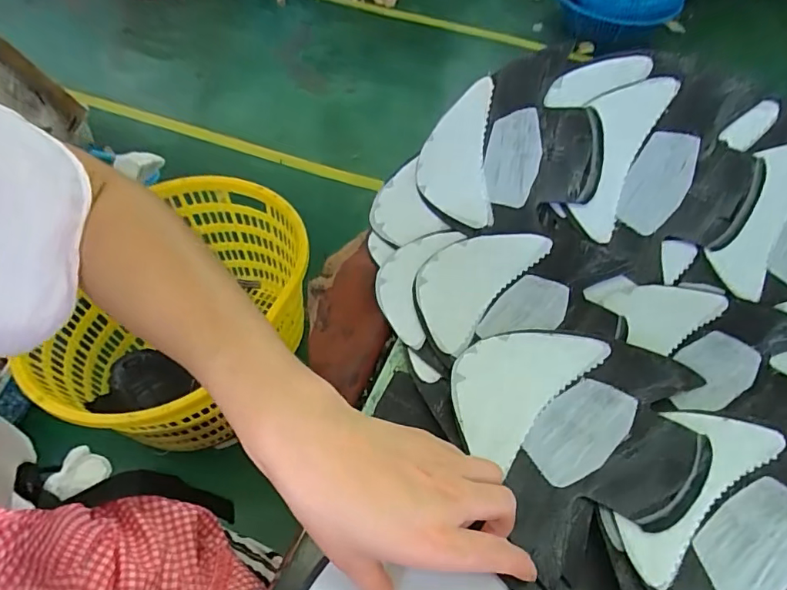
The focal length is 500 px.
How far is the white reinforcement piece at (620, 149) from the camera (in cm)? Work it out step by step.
Opposite edges: (666, 77), (591, 239)
Real size: about 16.3 cm
Apparent size = sqrt((666 - 591)^2 + (239 - 77)^2) = 179 px
Distance = focal length * real size / apparent size = 500 * 16.3 / 179 = 45.5 cm
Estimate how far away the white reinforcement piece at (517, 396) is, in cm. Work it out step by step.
Opposite edges: (578, 336), (474, 456)
Real size: about 11.9 cm
Apparent size = sqrt((578 - 474)^2 + (456 - 336)^2) = 159 px
Distance = focal length * real size / apparent size = 500 * 11.9 / 159 = 37.4 cm
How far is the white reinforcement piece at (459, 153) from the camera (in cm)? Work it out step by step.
Opposite edges: (481, 78), (480, 229)
Real size: about 14.9 cm
Apparent size = sqrt((481 - 480)^2 + (229 - 78)^2) = 151 px
Distance = focal length * real size / apparent size = 500 * 14.9 / 151 = 49.3 cm
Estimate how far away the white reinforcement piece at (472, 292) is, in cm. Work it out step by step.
Opposite edges: (541, 236), (441, 351)
Real size: about 13.2 cm
Apparent size = sqrt((541 - 441)^2 + (351 - 236)^2) = 152 px
Distance = focal length * real size / apparent size = 500 * 13.2 / 152 = 43.4 cm
